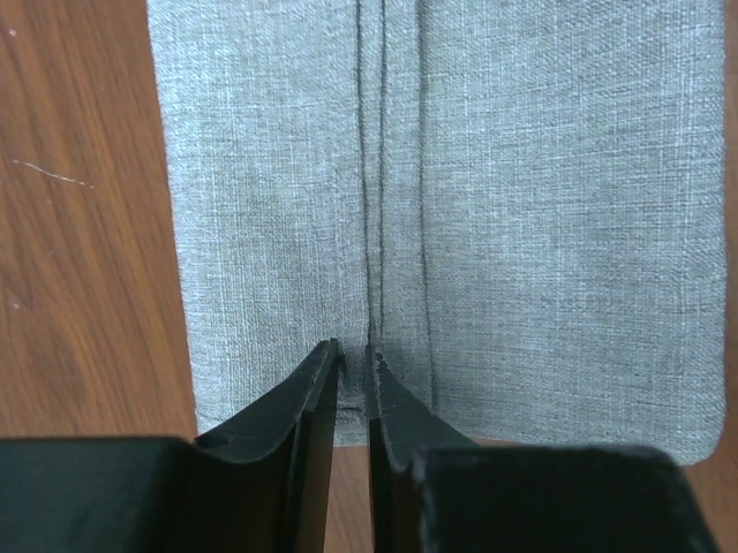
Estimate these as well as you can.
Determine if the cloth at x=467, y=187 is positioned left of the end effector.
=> No.
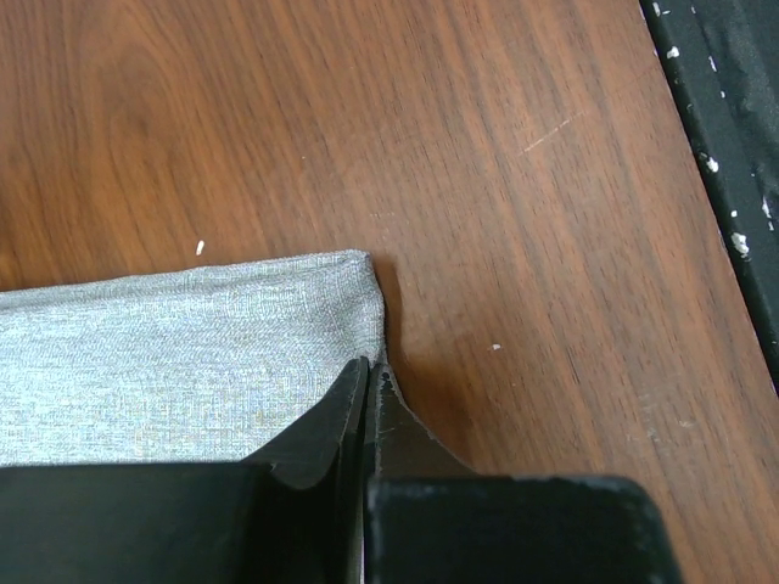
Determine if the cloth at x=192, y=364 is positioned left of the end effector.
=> Yes.
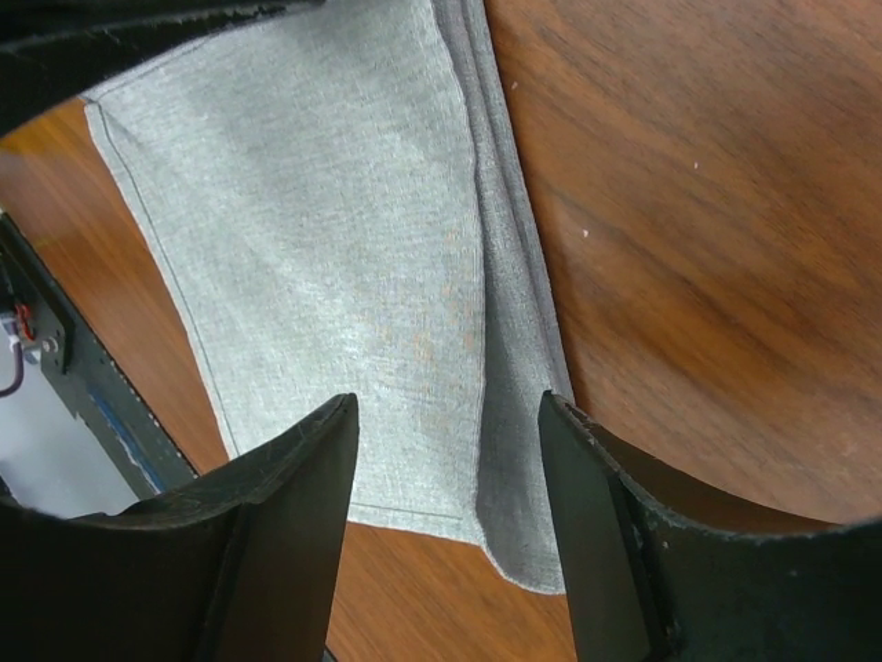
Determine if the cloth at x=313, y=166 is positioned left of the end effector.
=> Yes.
